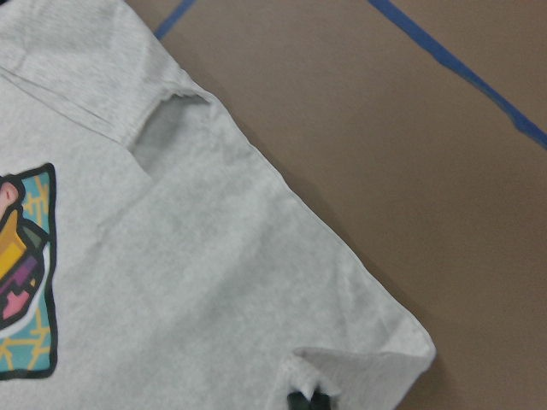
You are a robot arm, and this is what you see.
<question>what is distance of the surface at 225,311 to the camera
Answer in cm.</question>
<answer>29.3cm</answer>
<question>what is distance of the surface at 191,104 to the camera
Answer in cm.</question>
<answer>32.5cm</answer>
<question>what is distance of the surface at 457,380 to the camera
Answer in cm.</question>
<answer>25.2cm</answer>
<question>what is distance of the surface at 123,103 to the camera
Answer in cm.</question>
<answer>34.2cm</answer>
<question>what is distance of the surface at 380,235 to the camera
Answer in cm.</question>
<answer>27.5cm</answer>
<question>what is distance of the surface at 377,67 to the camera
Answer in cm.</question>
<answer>28.9cm</answer>
